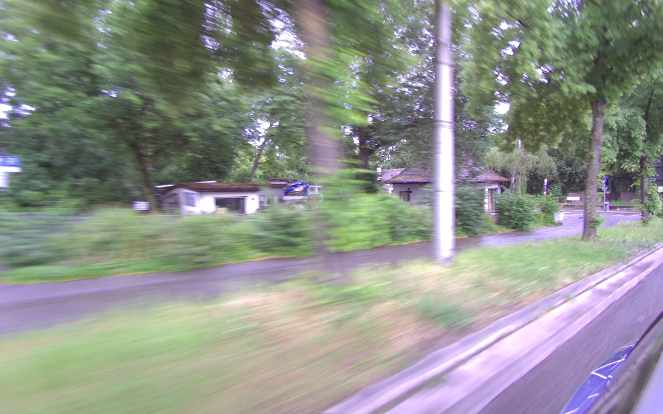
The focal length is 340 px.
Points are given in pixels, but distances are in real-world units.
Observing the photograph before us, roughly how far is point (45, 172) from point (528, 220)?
25343mm

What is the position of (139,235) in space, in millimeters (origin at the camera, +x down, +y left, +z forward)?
(606, 3625, 6629)

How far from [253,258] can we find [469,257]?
4.53 m

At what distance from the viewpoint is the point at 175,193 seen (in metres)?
20.8

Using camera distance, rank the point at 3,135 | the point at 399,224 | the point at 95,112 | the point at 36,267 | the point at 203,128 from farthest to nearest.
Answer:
the point at 3,135 → the point at 203,128 → the point at 95,112 → the point at 399,224 → the point at 36,267

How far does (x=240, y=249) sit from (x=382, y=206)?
4.27m

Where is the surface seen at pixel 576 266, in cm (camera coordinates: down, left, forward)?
(109, -442, 607)

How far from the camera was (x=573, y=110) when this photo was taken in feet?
41.7

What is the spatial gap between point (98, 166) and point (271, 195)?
1050 cm

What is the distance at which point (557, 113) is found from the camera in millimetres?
13418

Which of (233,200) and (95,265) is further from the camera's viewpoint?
(233,200)

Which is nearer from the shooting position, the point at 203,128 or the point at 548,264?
the point at 548,264

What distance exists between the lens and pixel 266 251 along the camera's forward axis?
318 inches

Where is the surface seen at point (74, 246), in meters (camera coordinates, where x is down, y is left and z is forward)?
(0.71, 4.29, 5.81)

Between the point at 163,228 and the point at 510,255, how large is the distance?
7321 mm

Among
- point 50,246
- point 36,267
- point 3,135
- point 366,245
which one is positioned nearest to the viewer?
point 36,267

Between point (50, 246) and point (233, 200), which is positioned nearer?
point (50, 246)

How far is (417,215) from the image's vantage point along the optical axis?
10.9m

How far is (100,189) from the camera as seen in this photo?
1788 cm

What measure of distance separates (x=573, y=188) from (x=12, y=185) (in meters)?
55.9

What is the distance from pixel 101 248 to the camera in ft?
21.1

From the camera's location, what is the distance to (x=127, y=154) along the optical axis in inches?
816

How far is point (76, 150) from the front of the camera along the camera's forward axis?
22.1 metres
